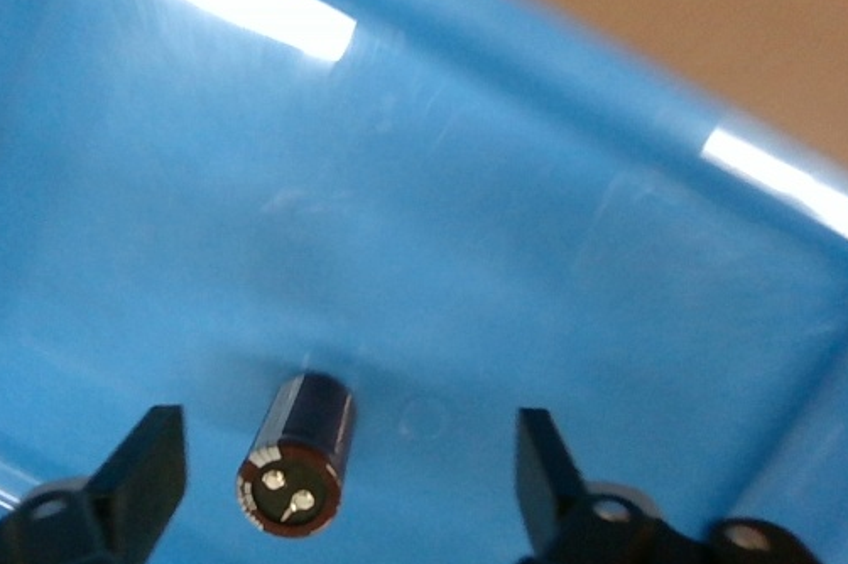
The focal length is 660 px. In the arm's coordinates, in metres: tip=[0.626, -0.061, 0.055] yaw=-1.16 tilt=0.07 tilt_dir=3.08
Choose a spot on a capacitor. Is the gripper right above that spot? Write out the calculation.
Capacitor: at (298, 453)
Going straight down, the gripper lands at: (365, 363)
Error right in the image ≈ -0.015 m
Error up in the image ≈ -0.005 m
Image right, in the arm's axes = (cos(yaw), sin(yaw)) = (cos(-1.16), sin(-1.16)) = (0.399, -0.917)
Image up, in the arm's axes = (-sin(yaw), cos(yaw)) = (0.917, 0.399)
Move = error right × image right + error up × image up = -0.015 × (0.399, -0.917) + (-0.005) × (0.917, 0.399) = (-0.011, 0.012) m
Goal = tip + move = (0.626, -0.061) + (-0.011, 0.012) = (0.615, -0.049) m
Distance to move = √((-0.011)² + 0.012²) = 0.016 m
Lined up (within 0.02 m)? 0.016 < 0.02, so yes
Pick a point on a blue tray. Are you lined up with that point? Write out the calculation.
Blue tray: at (49, 65)
Going straight down, the gripper lands at: (365, 363)
Error right in the image ≈ -0.098 m
Error up in the image ≈ 0.101 m
Image right, in the arm's axes = (cos(yaw), sin(yaw)) = (cos(-1.16), sin(-1.16)) = (0.399, -0.917)
Image up, in the arm's axes = (-sin(yaw), cos(yaw)) = (0.917, 0.399)
Move = error right × image right + error up × image up = -0.098 × (0.399, -0.917) + 0.101 × (0.917, 0.399) = (0.054, 0.130) m
Goal = tip + move = (0.626, -0.061) + (0.054, 0.130) = (0.680, 0.069) m
Distance to move = √(0.054² + 0.130²) = 0.141 m
Lined up (within 0.02 m)? 0.141 ≥ 0.02, so no
